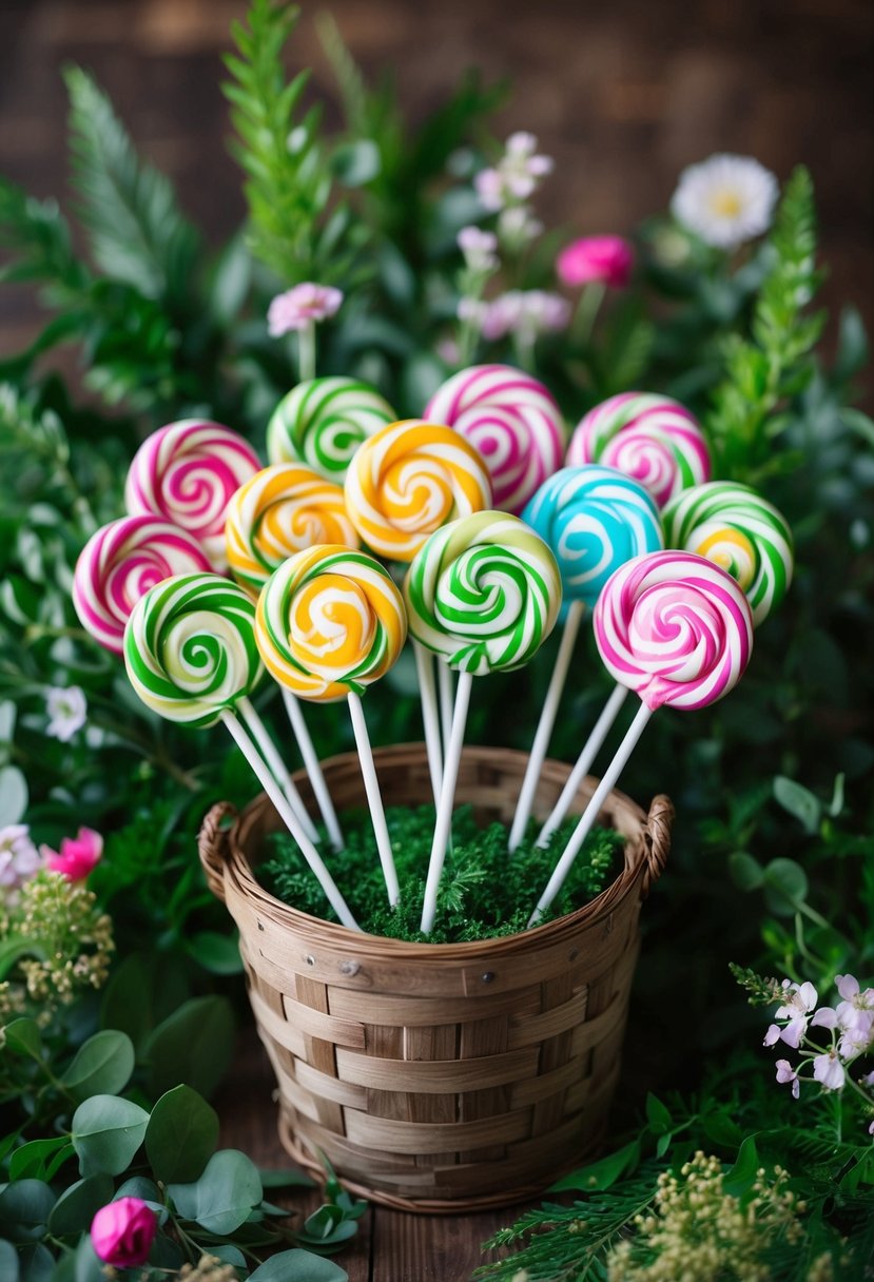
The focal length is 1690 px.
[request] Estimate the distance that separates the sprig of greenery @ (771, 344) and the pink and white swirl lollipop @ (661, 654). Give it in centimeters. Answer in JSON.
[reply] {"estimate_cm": 21.5}
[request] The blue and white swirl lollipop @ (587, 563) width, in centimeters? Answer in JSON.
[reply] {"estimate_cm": 4.9}
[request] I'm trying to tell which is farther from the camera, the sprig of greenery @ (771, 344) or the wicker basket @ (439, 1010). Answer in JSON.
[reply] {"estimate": "sprig of greenery"}
